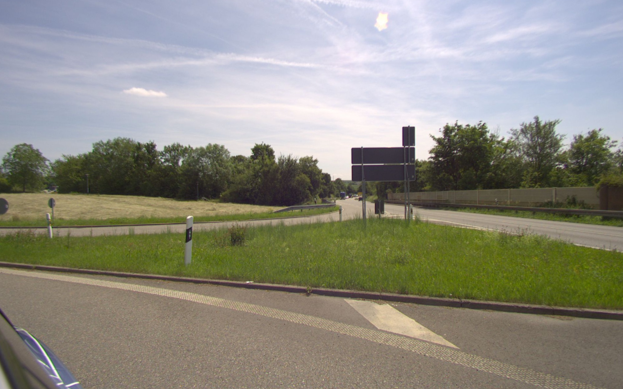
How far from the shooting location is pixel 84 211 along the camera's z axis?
28.0 m

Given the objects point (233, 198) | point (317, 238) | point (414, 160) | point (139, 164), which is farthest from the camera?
point (139, 164)

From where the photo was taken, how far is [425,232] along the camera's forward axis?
11142 mm

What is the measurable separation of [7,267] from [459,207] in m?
36.3

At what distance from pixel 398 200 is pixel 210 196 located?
35.0 meters

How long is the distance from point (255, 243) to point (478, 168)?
3887 cm

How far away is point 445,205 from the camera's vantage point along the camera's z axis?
38973 mm

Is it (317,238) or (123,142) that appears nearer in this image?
(317,238)

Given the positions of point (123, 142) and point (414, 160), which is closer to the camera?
point (414, 160)

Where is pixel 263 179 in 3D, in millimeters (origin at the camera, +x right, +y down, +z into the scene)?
(-7224, -2161, 49026)

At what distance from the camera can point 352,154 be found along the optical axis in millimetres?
15354

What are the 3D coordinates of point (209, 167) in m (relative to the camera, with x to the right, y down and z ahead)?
(-17.44, -4.41, 55.87)

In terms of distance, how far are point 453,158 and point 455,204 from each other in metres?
6.51

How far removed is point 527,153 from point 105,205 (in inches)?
1806

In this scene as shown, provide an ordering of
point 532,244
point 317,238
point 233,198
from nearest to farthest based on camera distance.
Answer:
1. point 532,244
2. point 317,238
3. point 233,198

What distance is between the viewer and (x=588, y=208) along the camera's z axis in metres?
21.0

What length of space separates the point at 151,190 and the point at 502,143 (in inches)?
2265

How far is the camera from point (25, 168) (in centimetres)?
6821

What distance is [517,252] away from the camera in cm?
729

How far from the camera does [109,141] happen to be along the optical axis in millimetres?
66807

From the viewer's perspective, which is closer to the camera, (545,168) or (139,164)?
(545,168)

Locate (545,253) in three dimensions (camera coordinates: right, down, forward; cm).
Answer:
(478, 117, 680)

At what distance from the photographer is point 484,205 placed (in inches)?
1291
